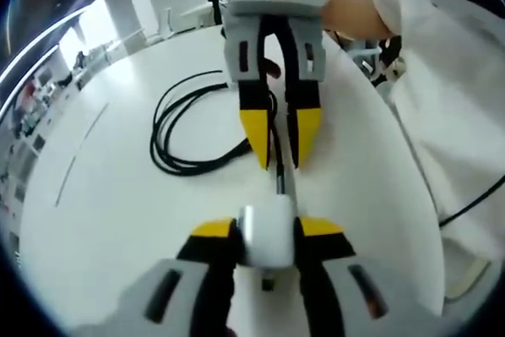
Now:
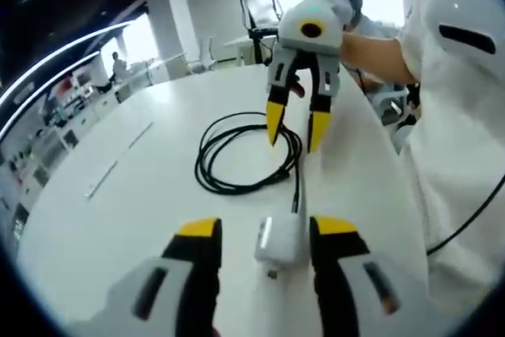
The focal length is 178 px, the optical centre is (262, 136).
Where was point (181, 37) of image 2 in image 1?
[139, 13]
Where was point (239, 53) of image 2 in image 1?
[199, 22]
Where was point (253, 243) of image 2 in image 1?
hidden
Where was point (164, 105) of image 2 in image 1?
[119, 83]
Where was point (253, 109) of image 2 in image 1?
[212, 68]
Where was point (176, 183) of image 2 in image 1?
[132, 169]
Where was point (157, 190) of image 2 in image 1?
[115, 181]
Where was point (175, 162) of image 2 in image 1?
[130, 144]
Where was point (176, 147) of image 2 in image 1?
[131, 126]
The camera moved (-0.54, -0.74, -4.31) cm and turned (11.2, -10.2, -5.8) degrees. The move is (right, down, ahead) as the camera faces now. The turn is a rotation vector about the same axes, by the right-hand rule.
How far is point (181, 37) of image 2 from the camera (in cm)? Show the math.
In image 1: (139, 13)
Lens distortion: too large to triangulate
Estimated depth ≈ 335.2 cm
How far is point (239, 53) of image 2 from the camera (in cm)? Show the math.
In image 1: (199, 22)
Lens distortion: too large to triangulate
Estimated depth ≈ 212.8 cm
